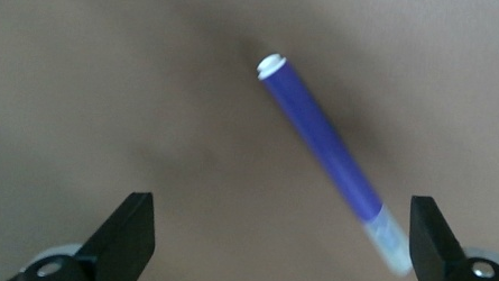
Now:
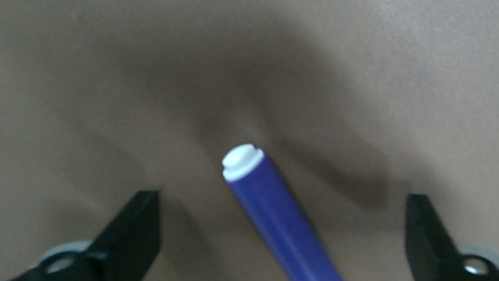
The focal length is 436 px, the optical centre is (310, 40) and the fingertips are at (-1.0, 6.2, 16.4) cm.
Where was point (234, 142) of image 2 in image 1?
[266, 53]
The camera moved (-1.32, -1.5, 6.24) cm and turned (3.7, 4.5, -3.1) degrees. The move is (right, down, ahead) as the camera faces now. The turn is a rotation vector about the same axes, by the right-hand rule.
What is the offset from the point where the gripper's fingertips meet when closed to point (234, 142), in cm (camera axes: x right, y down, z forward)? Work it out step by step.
Same point in image 1: (266, 53)
Lens distortion: small
Without the rotation = (266, 53) rotated by (-3.7, -4.5, 3.1) degrees = (229, 78)
Shift in y = 78 - 142 = -64 px
Pixels from centre = 78 - 40 = 38 px
Depth = (focal length * move down - pixels from centre * move ahead) / shift = (436 * (-1.5) - 38 * 6.24) / (-64) = (-654 - 237.12) / (-64) = -891.12 / (-64) = 13.9 cm
Right of the camera = (x - centre x) * depth / focal length = (234 - 310) * 13.9 / 436 = -2.4 cm
Down from the camera = (y - centre y) * depth / focal length = (142 - 40) * 13.9 / 436 = 3.3 cm
From the fingertips = (right, down, depth) - fingertips = (-2.4, 3.3, 13.9) - (-1.0, 6.2, 16.4) = (-1.4, -2.9, -2.5) cm
If I closed now, would that point be between the fingertips? no
